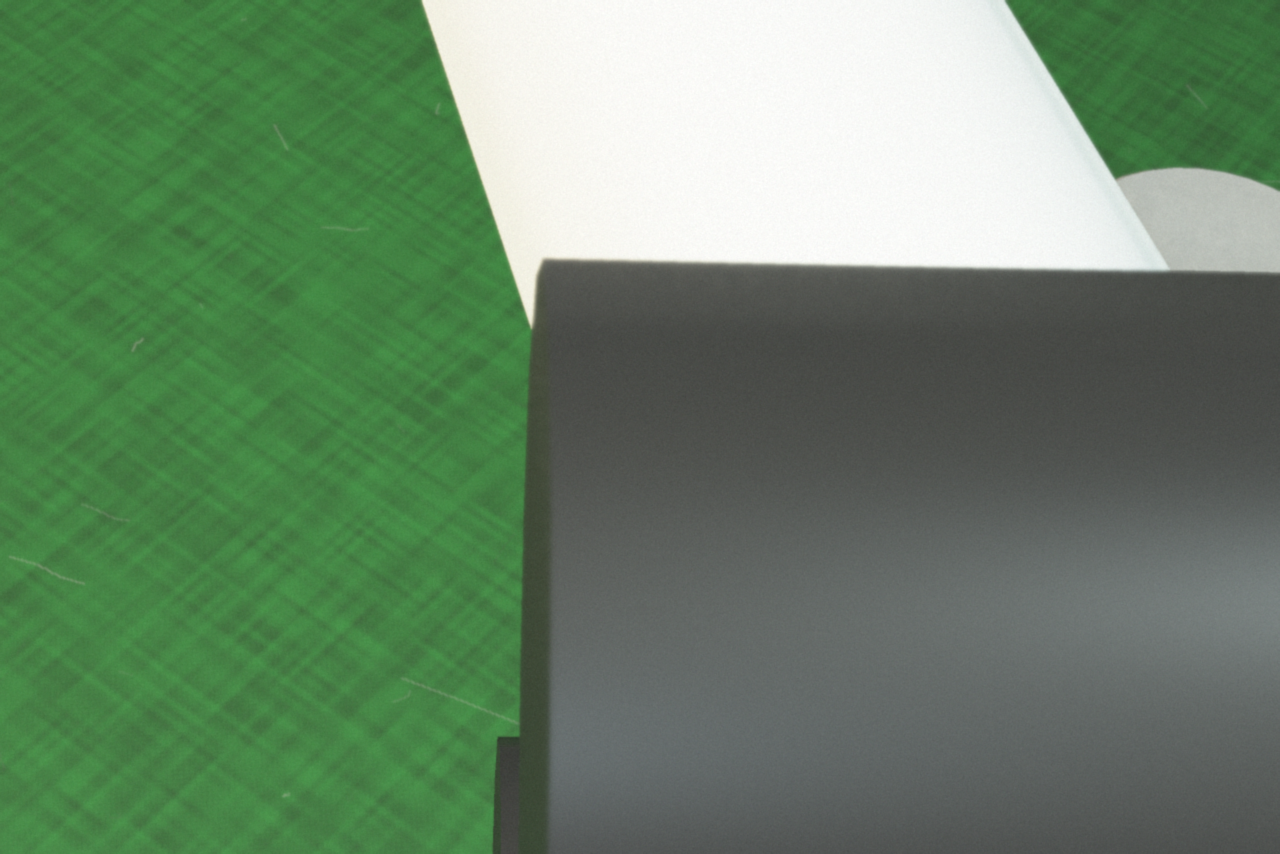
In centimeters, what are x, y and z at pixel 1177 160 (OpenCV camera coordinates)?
(15.6, -7.7, 74.8)

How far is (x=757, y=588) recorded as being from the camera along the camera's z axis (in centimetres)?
19.9

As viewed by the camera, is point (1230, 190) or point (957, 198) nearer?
point (957, 198)

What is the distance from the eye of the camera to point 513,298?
0.695 m

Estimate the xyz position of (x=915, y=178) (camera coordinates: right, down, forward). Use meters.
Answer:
(0.026, -0.024, 0.247)

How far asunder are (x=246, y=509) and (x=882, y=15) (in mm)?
400

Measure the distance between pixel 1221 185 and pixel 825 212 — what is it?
317mm

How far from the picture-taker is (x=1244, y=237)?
1.747 feet

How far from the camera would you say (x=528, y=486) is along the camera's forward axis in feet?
0.852

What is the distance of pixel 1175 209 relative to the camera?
537 mm

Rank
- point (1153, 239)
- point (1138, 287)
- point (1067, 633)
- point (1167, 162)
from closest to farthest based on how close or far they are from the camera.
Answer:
point (1067, 633) < point (1138, 287) < point (1153, 239) < point (1167, 162)

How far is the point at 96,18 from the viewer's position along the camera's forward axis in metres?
0.758

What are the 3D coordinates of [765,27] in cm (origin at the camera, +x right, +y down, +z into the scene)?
(1.3, -4.1, 26.5)

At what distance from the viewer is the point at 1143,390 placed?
0.212 meters

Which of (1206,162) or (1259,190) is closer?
(1259,190)

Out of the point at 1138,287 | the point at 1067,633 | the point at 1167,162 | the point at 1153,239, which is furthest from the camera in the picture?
the point at 1167,162

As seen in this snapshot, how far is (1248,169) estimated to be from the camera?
748 mm

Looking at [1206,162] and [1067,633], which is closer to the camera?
[1067,633]

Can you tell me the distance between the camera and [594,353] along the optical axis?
210 millimetres

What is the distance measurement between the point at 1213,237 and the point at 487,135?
27.3 centimetres

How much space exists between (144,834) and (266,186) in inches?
8.26

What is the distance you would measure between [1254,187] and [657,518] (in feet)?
1.216

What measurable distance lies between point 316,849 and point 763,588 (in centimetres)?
39.8
